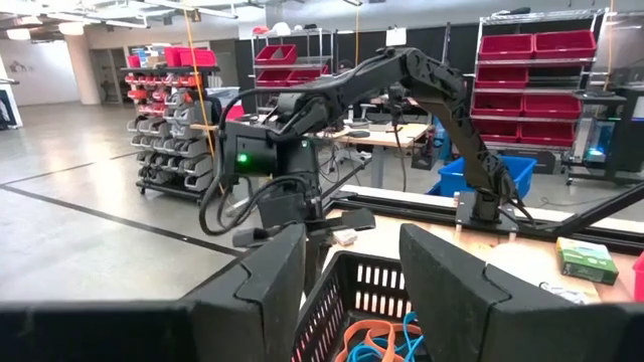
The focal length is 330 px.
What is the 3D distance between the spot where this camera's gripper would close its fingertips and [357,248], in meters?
0.575

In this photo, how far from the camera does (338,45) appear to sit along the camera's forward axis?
5.019 meters

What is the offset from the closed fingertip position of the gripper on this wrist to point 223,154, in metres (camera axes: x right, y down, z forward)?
(-0.130, -0.054, 0.277)

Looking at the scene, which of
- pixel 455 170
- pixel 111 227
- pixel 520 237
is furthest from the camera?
pixel 111 227

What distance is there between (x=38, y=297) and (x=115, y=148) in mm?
3440

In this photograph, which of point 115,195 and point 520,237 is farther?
point 115,195

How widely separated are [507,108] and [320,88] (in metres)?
4.289

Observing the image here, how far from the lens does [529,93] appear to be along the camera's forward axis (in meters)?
3.770

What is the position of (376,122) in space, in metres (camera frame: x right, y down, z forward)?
(0.399, -0.473, 2.498)

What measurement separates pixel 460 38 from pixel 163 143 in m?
3.849

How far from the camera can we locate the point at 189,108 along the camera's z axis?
2.734 m

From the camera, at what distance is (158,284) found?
6.291 feet

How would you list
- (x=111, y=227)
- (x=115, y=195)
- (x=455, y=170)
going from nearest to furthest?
1. (x=455, y=170)
2. (x=111, y=227)
3. (x=115, y=195)

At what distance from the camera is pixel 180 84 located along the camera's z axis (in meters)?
2.764

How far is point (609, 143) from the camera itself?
10.984 feet

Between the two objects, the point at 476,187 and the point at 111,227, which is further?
the point at 111,227

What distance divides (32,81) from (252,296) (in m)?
7.073

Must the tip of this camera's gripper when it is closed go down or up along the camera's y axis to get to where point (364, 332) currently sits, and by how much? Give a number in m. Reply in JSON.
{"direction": "down", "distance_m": 0.102}

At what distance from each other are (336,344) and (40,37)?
699.7 cm

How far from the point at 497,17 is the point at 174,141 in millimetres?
4028

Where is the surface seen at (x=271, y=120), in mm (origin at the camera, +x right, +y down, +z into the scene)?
(-72, -86, 439)

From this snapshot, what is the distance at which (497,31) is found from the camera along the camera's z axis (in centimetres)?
405.7

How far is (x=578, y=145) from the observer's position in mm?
3609

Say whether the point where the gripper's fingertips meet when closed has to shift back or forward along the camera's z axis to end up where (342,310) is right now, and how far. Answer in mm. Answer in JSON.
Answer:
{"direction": "forward", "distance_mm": 179}

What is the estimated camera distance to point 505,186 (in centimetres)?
68.3

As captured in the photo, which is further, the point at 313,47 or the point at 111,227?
the point at 313,47

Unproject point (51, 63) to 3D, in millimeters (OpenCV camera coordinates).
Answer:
(-4428, -1949, 5230)
